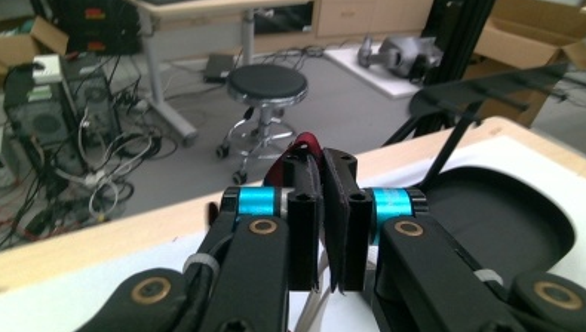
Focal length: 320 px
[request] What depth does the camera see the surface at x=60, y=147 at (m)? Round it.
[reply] 1.21 m
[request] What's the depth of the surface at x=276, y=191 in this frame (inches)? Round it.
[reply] 3 in
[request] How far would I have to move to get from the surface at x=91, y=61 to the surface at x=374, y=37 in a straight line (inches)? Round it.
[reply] 100 in
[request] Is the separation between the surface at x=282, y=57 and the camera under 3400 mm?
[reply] yes
